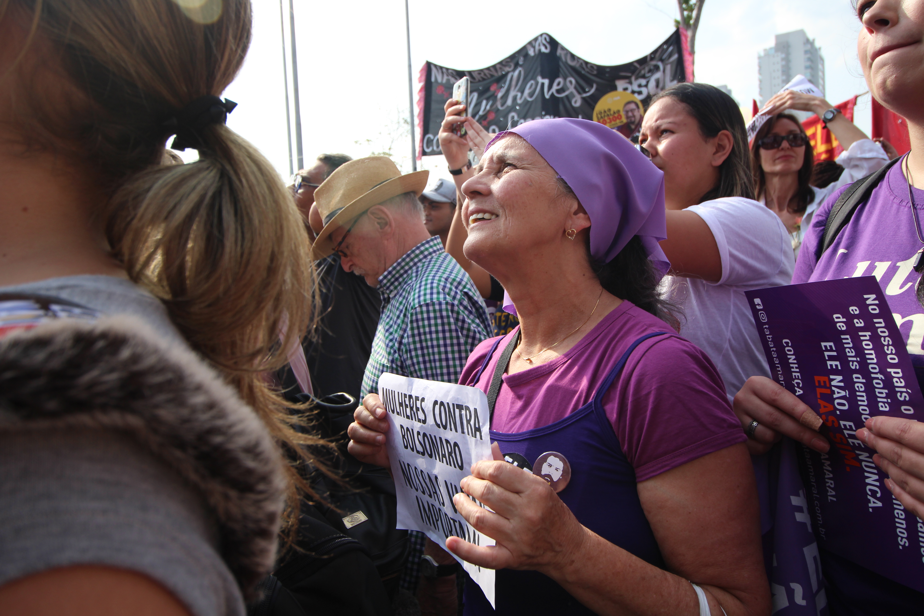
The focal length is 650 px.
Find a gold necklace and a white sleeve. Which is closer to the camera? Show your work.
Gold necklace: at (566, 337), depth ≈ 96.4 cm
White sleeve: at (748, 242), depth ≈ 107.4 cm
Compare the depths: 96.4 < 107.4
Closer: gold necklace
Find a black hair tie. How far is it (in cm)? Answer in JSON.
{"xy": [197, 121], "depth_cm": 59.2}
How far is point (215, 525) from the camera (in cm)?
48.4
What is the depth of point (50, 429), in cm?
43.2
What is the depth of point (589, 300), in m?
0.985
